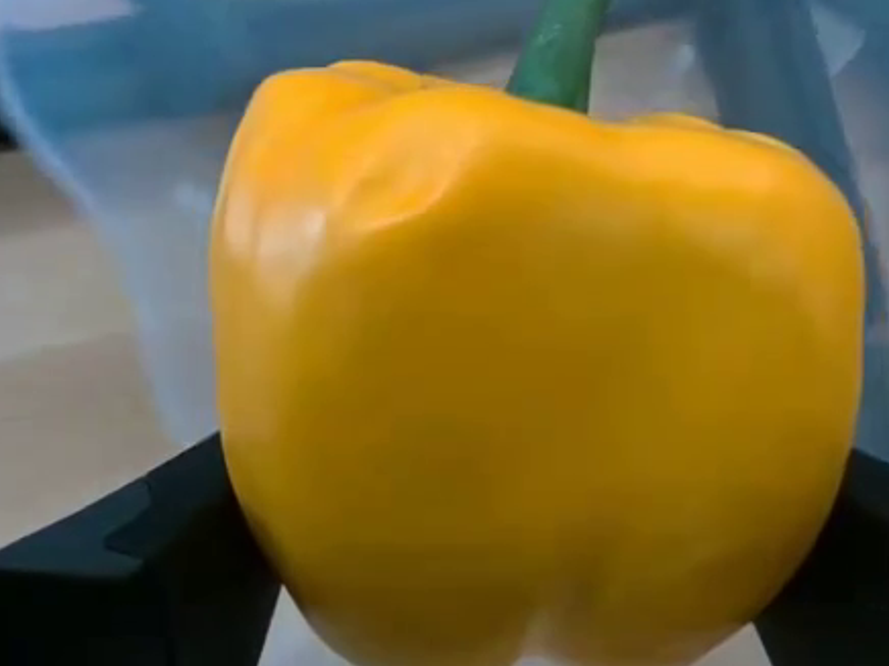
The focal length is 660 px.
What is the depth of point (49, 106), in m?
0.169
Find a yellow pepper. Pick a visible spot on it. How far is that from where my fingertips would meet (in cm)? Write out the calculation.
Where the fingertips would meet: pixel (517, 431), depth ≈ 10.9 cm
Yellow pepper: pixel (541, 361), depth ≈ 6.2 cm
Ahead = object depth - fingertip depth = 6.2 - 10.9 = -4.7 cm
Right of the fingertips ≈ -0.2 cm
Down from the fingertips ≈ -1.5 cm
Distance = sqrt(ahead^2 + right^2 + down^2) = sqrt((-4.7)^2 + (-0.2)^2 + (-1.5)^2) = 4.9 cm
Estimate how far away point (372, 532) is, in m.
0.067
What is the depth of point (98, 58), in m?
0.169
